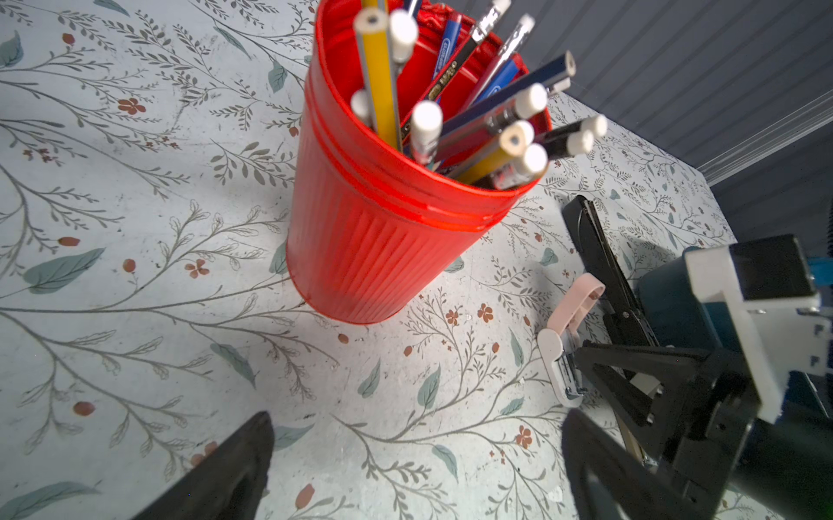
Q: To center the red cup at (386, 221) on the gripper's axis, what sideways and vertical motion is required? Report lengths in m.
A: Left by 0.010 meters; up by 0.052 meters
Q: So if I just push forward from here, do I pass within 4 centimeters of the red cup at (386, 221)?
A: No
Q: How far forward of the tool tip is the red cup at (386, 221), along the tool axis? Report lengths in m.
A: 0.038 meters
